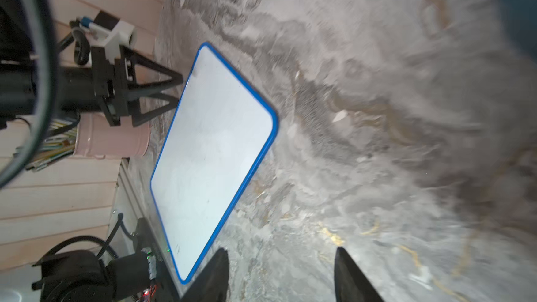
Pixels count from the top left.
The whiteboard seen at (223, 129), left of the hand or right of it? Left.
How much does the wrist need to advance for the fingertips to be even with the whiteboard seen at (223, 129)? 197 mm.
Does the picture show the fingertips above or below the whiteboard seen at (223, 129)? Below.
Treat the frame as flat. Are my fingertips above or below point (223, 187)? Below.
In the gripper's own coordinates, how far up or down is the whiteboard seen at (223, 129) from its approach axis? 23 mm down.
